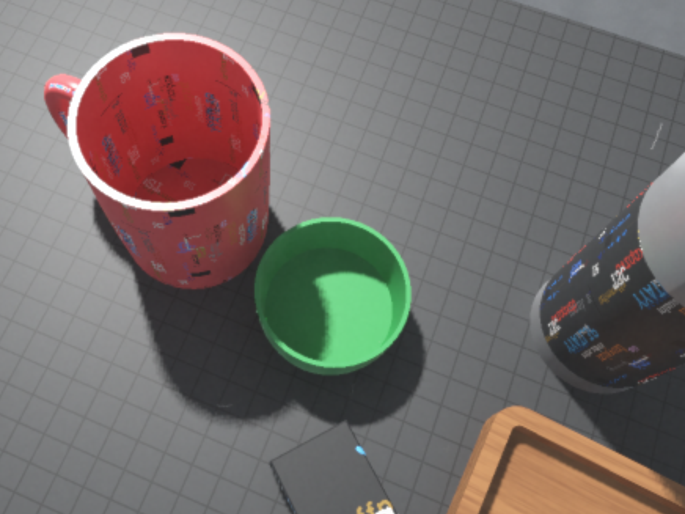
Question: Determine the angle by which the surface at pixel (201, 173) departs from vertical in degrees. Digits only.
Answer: 90

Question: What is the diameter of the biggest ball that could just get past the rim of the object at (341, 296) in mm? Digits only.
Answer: 65

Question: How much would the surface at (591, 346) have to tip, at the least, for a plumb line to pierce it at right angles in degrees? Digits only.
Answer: 90

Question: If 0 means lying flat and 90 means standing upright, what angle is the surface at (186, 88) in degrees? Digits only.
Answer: 90

